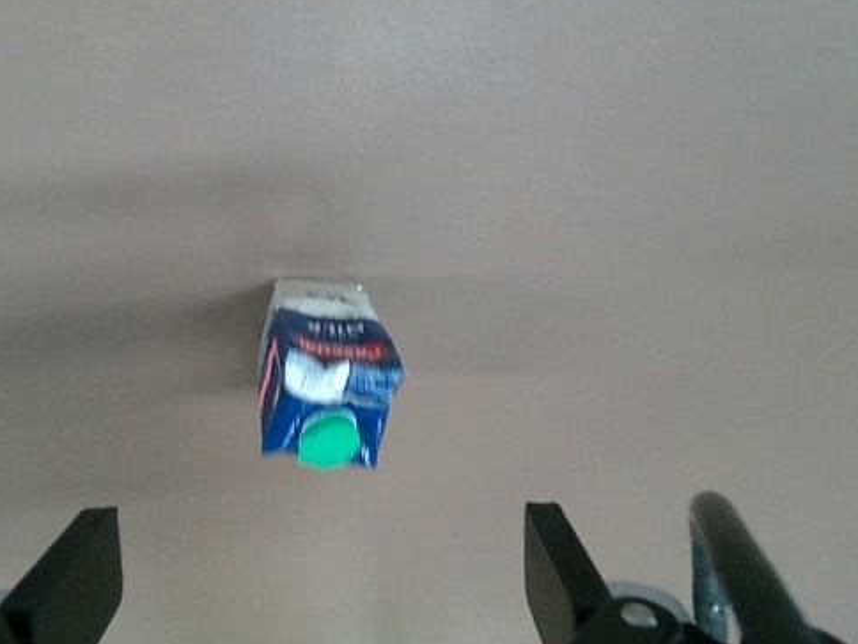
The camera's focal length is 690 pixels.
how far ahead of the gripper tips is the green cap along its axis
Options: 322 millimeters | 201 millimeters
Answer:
201 millimeters
